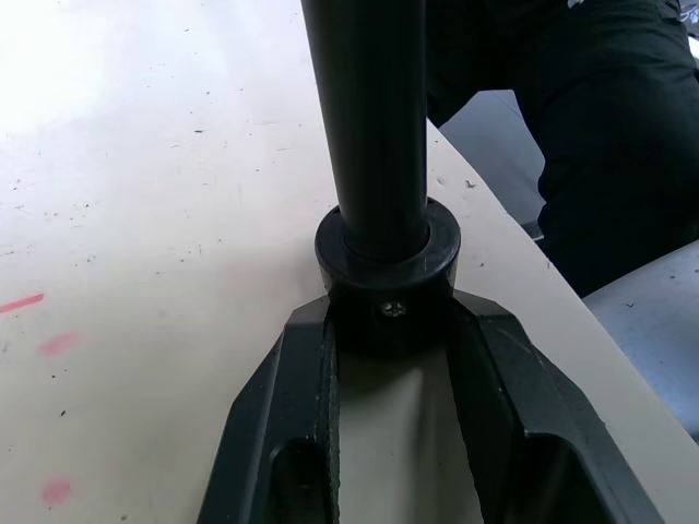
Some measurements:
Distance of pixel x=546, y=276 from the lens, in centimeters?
10.3

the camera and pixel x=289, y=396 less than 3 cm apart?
No

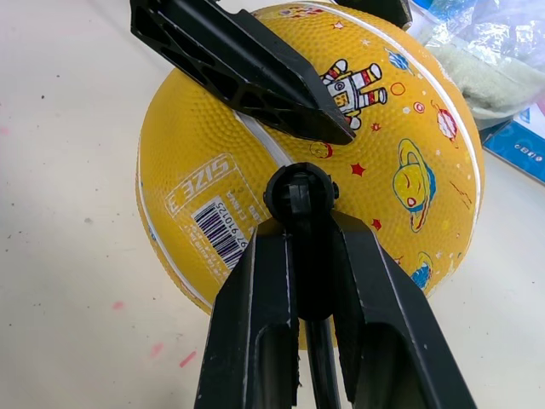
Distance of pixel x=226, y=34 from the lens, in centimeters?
9.6

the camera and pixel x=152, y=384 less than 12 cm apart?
No

